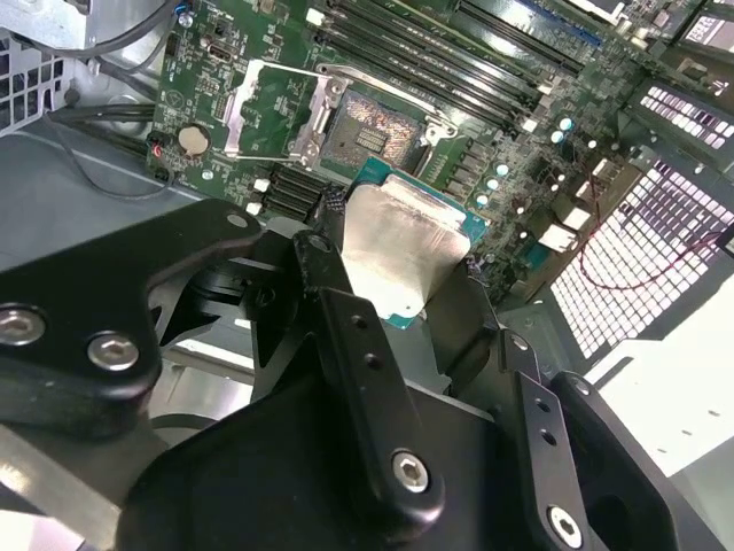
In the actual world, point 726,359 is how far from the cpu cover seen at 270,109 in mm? 487 millimetres
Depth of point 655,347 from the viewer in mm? 225 millimetres
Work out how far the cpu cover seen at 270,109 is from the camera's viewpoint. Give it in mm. 306 millimetres
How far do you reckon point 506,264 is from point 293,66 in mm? 221 millimetres
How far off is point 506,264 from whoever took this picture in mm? 374 millimetres
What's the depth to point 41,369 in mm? 55 millimetres
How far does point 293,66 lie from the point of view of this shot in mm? 290 millimetres
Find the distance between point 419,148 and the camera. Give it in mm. 316 millimetres
